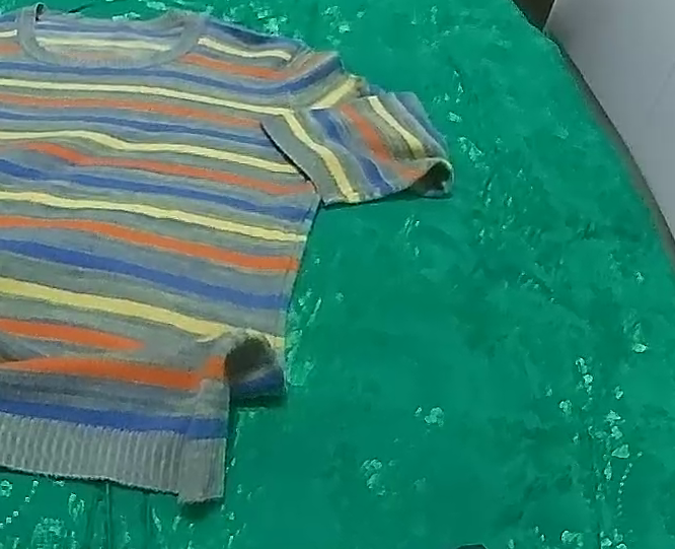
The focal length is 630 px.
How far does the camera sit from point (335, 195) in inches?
17.98

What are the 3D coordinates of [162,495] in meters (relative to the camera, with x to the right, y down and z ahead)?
(-0.082, 0.106, 0.278)

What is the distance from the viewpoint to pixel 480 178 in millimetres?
518

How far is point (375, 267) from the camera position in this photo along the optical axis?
16.48 inches

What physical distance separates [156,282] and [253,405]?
0.10 metres

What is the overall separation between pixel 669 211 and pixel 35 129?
1.57 meters

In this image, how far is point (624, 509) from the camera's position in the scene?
32.8 centimetres

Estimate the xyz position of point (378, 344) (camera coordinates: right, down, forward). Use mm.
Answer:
(25, 41, 376)

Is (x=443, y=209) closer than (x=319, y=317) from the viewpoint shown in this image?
No

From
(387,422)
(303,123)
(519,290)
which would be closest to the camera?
(387,422)

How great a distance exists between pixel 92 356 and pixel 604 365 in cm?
33.3

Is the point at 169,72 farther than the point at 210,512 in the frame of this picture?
Yes

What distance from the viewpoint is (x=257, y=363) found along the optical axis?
0.32m

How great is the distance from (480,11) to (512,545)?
0.73m

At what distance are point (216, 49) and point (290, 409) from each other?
38.0 centimetres

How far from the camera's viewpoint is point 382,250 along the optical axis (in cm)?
43.2

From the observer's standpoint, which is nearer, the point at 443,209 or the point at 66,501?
the point at 66,501

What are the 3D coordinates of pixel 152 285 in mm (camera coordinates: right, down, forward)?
(-108, 6, 357)

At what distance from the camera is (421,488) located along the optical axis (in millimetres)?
319

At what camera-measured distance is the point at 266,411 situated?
32.5 cm

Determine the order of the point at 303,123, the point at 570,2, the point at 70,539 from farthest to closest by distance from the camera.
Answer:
the point at 570,2
the point at 303,123
the point at 70,539

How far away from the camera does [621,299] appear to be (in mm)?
460

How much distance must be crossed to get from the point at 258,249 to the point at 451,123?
10.33 inches
